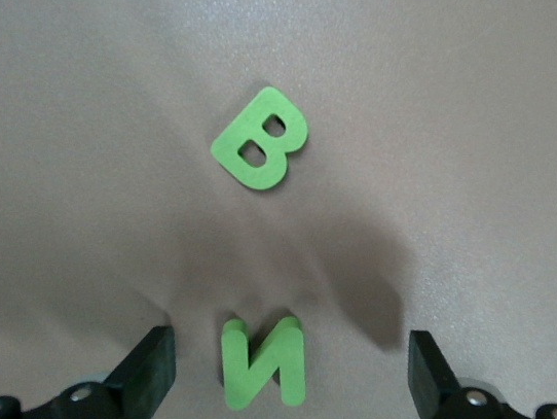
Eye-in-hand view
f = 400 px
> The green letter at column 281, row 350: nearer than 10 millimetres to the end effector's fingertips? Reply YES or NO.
NO
